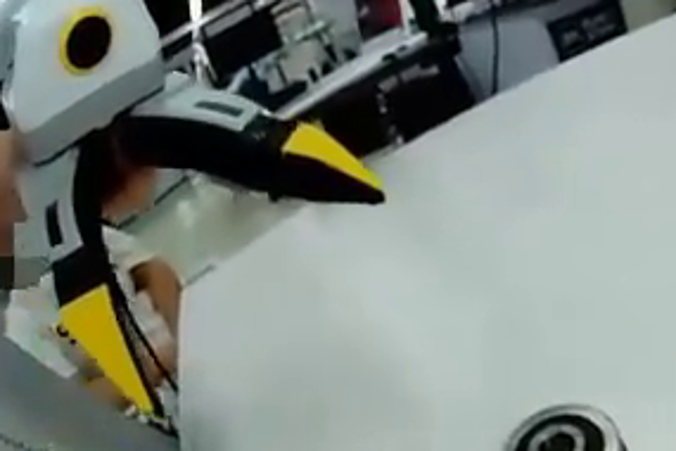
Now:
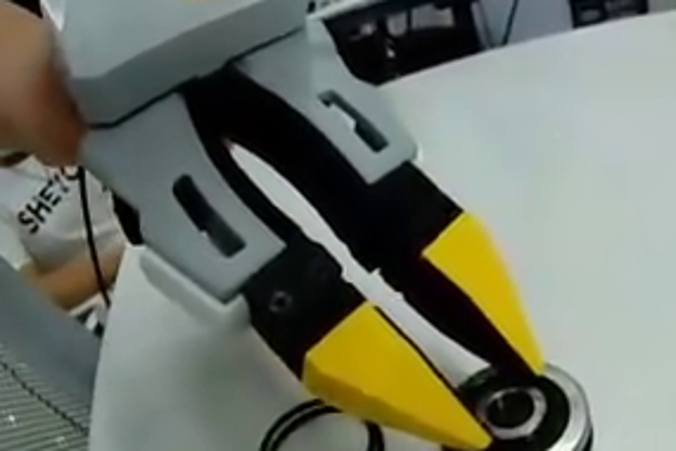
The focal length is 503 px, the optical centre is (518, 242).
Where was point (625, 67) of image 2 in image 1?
[610, 95]
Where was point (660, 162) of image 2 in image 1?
[656, 189]
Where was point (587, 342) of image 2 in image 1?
[614, 372]
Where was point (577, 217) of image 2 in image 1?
[589, 257]
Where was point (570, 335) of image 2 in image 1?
[599, 368]
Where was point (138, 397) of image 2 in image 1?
out of view
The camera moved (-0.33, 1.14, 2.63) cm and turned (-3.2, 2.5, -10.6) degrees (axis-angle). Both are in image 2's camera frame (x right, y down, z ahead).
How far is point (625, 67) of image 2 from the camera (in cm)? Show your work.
In image 1: (610, 95)
Lens distortion: too large to triangulate
Depth ≈ 47.3 cm
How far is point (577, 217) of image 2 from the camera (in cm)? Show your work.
In image 1: (589, 257)
Lens distortion: small
Without the rotation = (589, 257) rotated by (3.2, -2.5, 10.6) degrees = (565, 240)
Disparity in y = 240 − 217 = 23 px
Pixels from centre = 240 − 242 = -2 px
Depth = (focal length × move down − pixels from centre × move ahead) ÷ disparity = (503 × 1.14 − (-2) × 2.63) ÷ 23 = (573.42 − (-5.26)) ÷ 23 = 578.68 ÷ 23 = 25.2 cm
